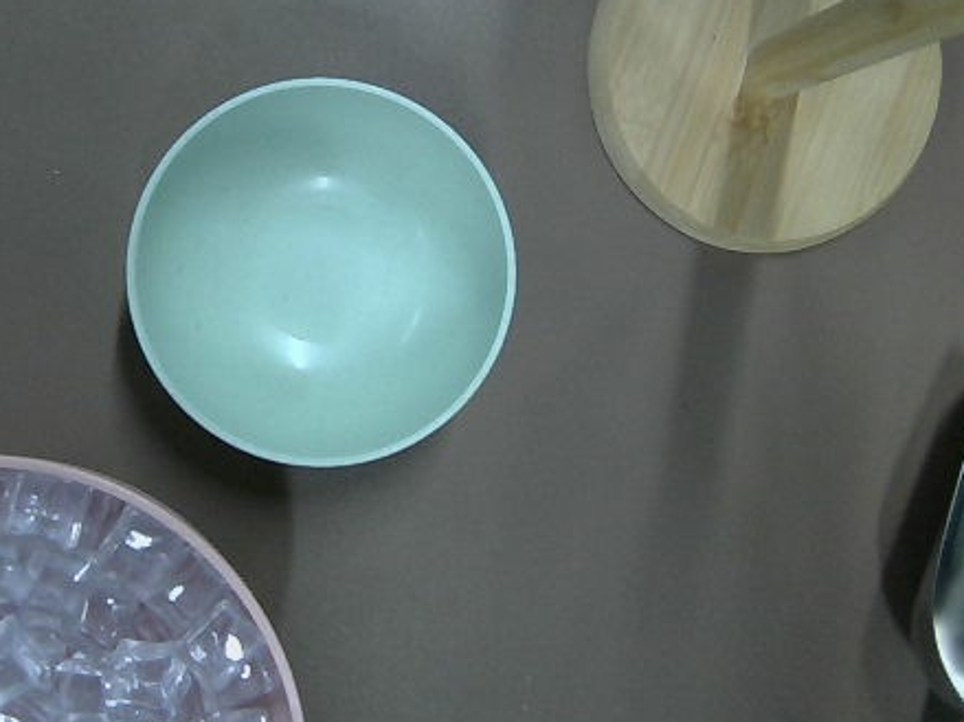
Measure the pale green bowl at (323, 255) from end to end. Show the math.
True span ≈ 13.4 cm
Edges: (128, 272), (514, 272)
Span in the image = 514 - 128 = 386 px
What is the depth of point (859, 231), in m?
0.429
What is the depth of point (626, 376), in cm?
41.9
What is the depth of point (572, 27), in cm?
41.7
